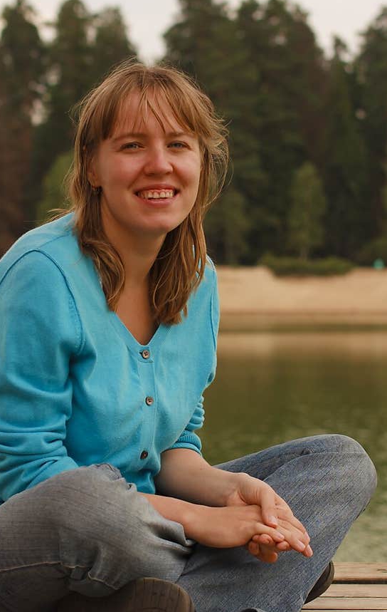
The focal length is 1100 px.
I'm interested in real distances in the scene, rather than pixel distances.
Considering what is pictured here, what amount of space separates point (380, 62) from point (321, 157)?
5707mm

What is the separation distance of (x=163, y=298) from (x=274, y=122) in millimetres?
41537

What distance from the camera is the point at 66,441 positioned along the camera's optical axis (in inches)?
91.8

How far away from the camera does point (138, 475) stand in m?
2.47

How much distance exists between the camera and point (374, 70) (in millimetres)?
45964

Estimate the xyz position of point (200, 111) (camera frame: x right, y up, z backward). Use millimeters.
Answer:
(16, 419, -2365)

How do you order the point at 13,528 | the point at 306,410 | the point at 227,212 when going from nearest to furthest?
the point at 13,528 → the point at 306,410 → the point at 227,212

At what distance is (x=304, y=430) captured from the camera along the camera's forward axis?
10673 mm

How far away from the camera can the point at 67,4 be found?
43791mm

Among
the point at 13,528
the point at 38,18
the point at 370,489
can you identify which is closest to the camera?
the point at 13,528

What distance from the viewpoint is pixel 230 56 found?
39.9 metres

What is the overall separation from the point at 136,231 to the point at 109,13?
45.7 metres

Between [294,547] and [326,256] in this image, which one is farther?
[326,256]

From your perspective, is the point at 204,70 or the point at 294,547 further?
the point at 204,70

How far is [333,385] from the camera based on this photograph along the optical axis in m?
14.4

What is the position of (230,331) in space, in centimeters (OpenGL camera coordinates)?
(90, -63, -2716)

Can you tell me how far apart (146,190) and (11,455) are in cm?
62

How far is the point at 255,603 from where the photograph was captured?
240 centimetres

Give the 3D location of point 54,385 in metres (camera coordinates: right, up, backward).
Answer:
(-0.28, -0.16, -2.20)

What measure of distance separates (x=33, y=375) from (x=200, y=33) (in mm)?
39675

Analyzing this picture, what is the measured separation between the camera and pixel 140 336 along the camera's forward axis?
2.44 metres

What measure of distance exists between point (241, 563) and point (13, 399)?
0.65 m

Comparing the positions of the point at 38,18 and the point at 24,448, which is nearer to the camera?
the point at 24,448
